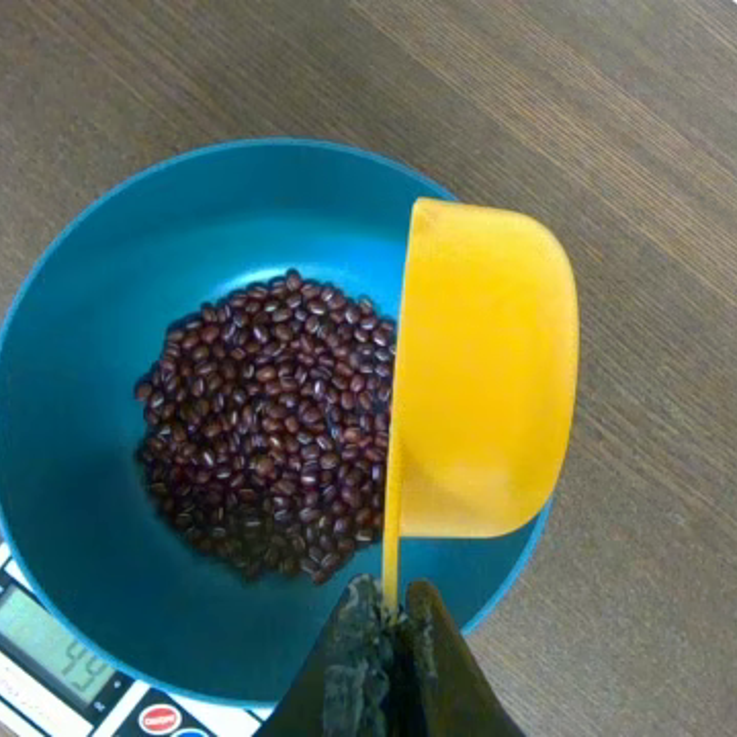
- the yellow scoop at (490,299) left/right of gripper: right
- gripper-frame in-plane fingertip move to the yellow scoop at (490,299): right 1 cm, up 4 cm
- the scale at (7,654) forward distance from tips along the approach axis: 11 cm
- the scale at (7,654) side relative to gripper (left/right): left
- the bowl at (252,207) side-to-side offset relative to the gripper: left 5 cm
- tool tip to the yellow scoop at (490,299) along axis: 3 cm
